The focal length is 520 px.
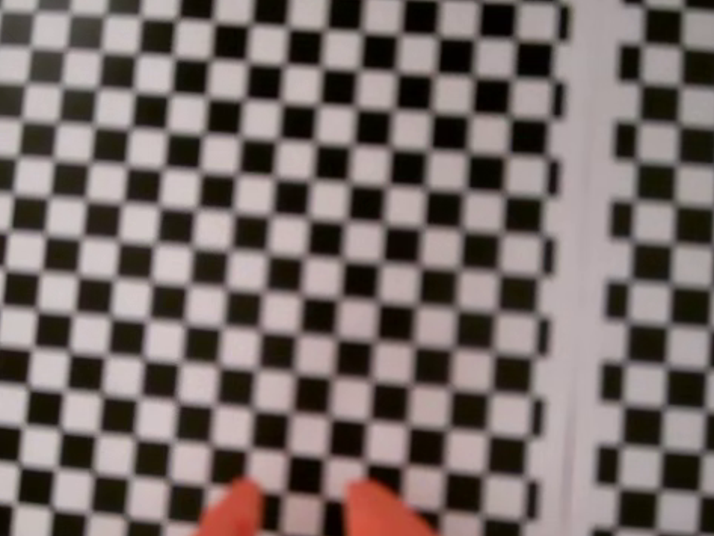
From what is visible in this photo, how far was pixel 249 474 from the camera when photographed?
0.252 ft

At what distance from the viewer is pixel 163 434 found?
77mm

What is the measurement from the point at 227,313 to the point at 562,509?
55mm

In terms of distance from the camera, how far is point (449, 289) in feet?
0.25

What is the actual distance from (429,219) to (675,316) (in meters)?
0.04

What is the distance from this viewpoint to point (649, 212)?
78 millimetres

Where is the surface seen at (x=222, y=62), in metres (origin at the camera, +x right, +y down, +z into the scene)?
(-0.020, -0.031, 0.077)

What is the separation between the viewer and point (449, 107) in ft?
0.25

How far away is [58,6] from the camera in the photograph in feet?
0.25

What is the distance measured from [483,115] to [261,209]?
35 mm

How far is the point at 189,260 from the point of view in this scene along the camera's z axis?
0.251 feet

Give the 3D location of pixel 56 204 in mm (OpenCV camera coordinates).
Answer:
(-45, -9, 76)

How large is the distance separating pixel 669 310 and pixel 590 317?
0.036ft

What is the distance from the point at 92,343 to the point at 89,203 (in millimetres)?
21

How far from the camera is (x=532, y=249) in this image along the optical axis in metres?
0.08

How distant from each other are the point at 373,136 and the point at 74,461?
0.07 meters

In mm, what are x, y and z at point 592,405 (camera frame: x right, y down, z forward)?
(33, 19, 78)

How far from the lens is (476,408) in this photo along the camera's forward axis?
0.08m
